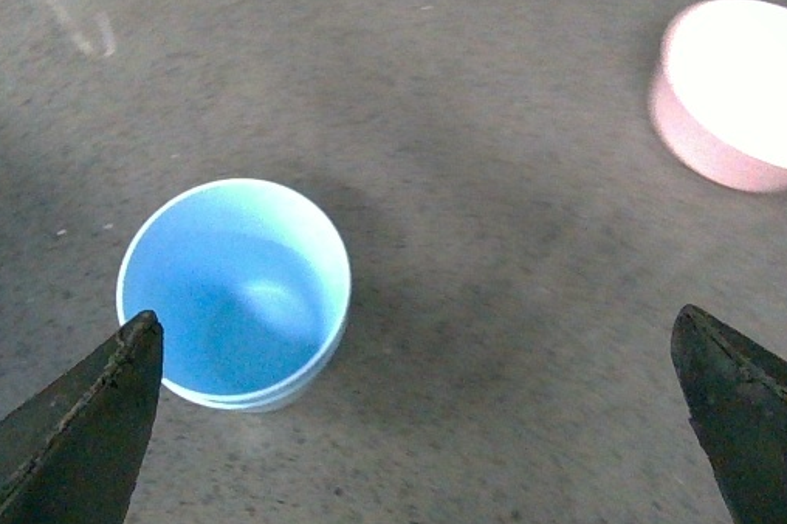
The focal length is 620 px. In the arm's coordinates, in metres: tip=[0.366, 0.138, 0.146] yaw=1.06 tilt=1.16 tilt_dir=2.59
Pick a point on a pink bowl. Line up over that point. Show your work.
Pink bowl: pixel (755, 93)
Where the gripper would land: (335, 514)
Gap right in the image ≈ 0.254 m
Gap up in the image ≈ 0.236 m
Image right, in the arm's axes = (cos(yaw), sin(yaw)) = (cos(1.06), sin(1.06)) = (0.489, 0.872)
Image up, in the arm's axes = (-sin(yaw), cos(yaw)) = (-0.872, 0.489)
Move = gap right * image right + gap up * image up = 0.254 * (0.489, 0.872) + 0.236 * (-0.872, 0.489) = (-0.082, 0.337) m
Goal = tip + move = (0.366, 0.138) + (-0.082, 0.337) = (0.284, 0.475) m
Distance to move = sqrt((-0.082)^2 + 0.337^2) = 0.347 m
Lined up before the move (within 0.02 m)? 0.347 >= 0.02, so no
